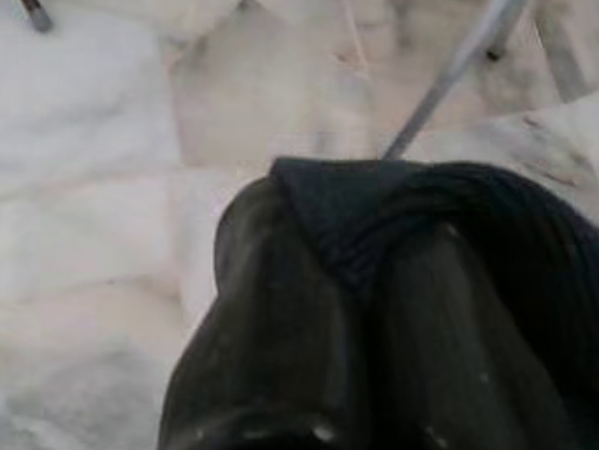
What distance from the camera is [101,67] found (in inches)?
41.23

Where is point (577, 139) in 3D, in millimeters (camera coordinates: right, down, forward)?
(451, -137, 1159)

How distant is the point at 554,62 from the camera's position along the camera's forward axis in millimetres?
1232

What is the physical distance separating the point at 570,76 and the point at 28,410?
3.249ft

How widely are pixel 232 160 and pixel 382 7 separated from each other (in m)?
0.402

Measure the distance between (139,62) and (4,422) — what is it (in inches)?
21.08

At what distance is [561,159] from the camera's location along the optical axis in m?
1.132

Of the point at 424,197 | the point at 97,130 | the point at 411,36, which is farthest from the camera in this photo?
the point at 411,36

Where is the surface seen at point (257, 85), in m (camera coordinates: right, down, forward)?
(-0.061, -0.204, 1.081)

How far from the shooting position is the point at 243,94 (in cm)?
106.8

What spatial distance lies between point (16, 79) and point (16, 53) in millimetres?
45

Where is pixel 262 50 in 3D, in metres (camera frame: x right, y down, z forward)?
(-0.055, -0.262, 1.114)

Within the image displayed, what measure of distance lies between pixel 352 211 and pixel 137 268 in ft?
2.874

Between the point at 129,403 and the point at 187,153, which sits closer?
the point at 129,403

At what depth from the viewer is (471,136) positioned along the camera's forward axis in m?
1.117

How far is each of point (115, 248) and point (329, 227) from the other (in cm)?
89.0

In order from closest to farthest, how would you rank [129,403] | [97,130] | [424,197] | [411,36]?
1. [424,197]
2. [129,403]
3. [97,130]
4. [411,36]

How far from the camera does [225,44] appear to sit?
110.6 cm

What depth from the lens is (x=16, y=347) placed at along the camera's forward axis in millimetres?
850

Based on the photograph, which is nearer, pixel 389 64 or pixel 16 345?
pixel 16 345

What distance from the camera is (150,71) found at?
1058mm

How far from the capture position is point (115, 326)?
34.57 inches
